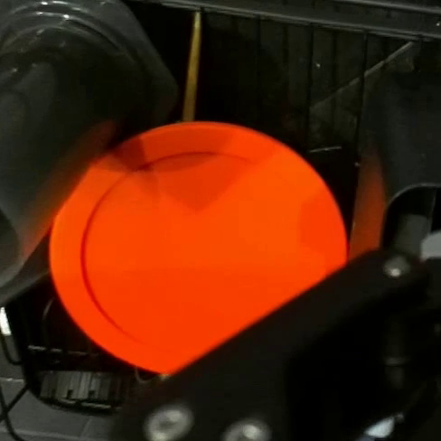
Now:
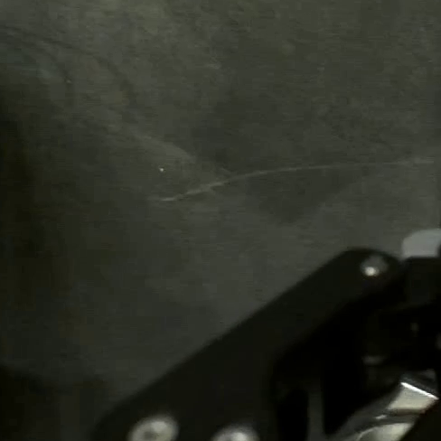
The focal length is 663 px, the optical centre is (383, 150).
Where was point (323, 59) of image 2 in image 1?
out of view
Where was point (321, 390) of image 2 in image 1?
on the gripper
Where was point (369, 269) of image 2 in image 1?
on the gripper
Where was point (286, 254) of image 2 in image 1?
out of view
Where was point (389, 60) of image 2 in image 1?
out of view
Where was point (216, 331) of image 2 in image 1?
out of view
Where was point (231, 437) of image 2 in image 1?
on the gripper
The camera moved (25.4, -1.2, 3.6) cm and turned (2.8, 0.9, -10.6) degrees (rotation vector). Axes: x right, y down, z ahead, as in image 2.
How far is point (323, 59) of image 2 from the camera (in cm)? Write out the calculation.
In image 1: out of view, so can't triangulate
Depth by eye ≈ 30.0 cm
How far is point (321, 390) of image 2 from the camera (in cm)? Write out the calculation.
In image 1: it moves with the camera, so can't triangulate
Depth by eye ≈ 10.5 cm
